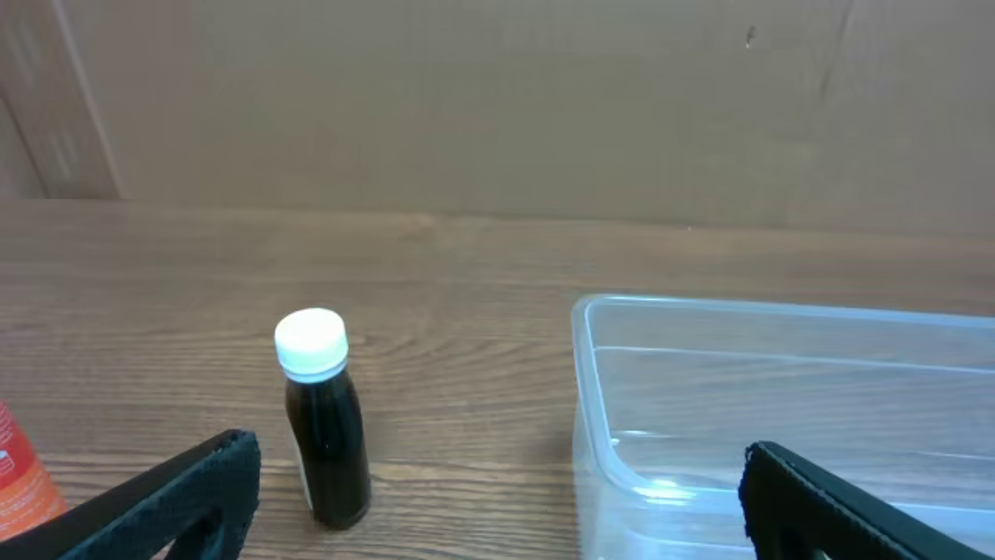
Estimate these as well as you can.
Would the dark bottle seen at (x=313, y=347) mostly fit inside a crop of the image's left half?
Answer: yes
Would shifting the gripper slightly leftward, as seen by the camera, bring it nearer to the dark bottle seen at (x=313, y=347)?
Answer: yes
